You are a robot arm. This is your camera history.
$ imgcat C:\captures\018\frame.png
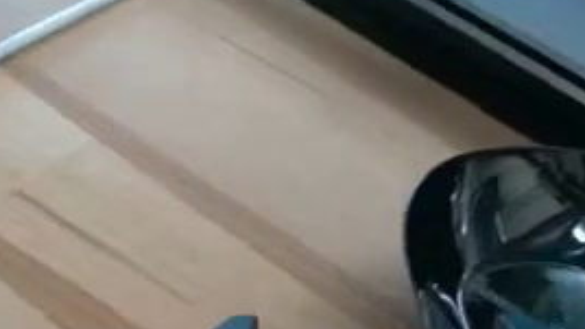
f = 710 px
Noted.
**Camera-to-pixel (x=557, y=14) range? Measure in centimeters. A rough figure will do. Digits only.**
216

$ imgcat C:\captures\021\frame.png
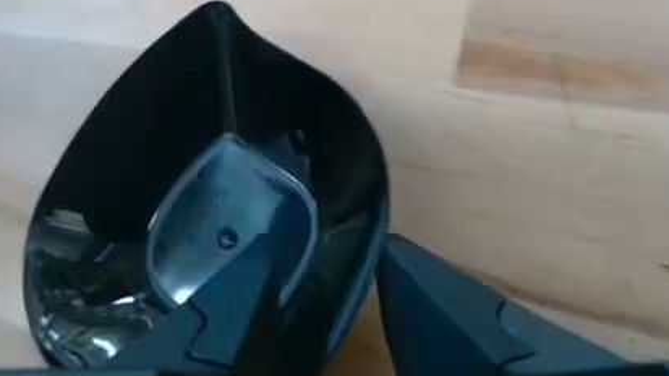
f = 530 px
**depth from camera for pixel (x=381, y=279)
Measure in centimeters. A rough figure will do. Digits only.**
10

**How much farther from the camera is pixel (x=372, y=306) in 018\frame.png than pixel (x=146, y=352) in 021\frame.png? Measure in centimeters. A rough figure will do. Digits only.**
11

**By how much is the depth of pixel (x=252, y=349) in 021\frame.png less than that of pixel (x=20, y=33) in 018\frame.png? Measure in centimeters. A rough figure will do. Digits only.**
14

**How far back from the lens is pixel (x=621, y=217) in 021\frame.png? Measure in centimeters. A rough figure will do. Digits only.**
12

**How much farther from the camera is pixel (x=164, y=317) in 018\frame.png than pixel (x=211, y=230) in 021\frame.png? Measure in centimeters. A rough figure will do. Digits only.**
3

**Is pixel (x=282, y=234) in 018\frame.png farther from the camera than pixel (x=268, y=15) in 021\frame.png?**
Yep

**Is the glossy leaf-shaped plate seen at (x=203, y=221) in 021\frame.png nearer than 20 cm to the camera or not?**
Yep

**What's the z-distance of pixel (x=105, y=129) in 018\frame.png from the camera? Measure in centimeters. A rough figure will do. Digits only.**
19

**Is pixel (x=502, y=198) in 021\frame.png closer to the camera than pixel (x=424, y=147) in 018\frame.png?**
Yep

